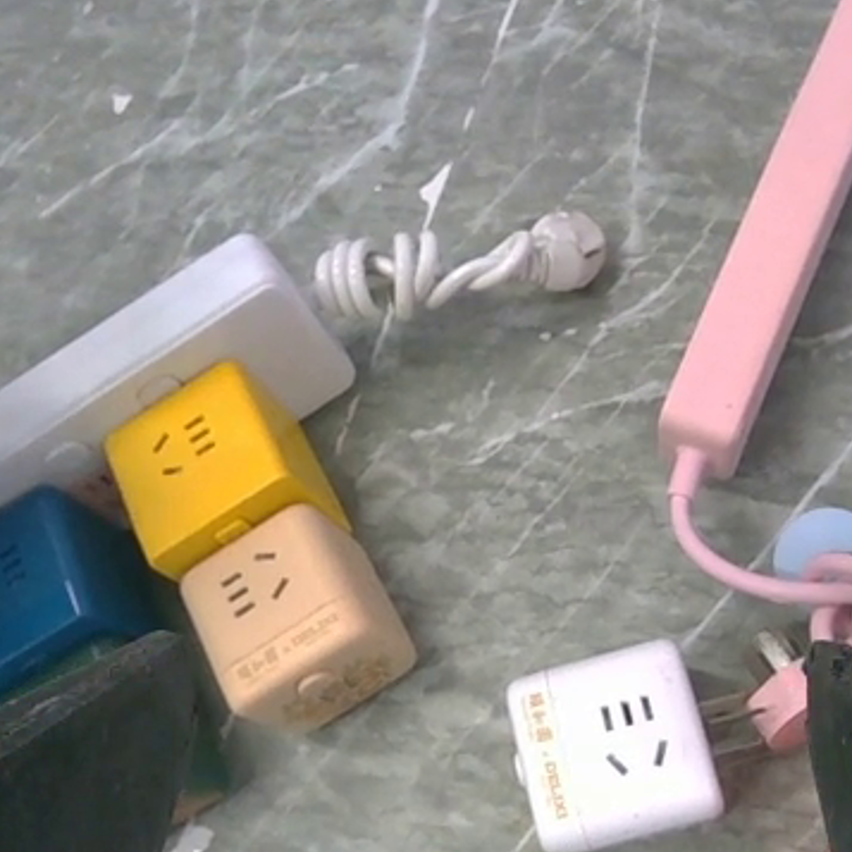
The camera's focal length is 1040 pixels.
> If a robot used the white adapter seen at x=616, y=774's position as its estimate of where the yellow plug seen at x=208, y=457 is, which way would that estimate be off in the image, left or right?
right
> Cutting the photo along a vertical line between the yellow plug and the white adapter, which half, right or left, would the yellow plug end up in?
left
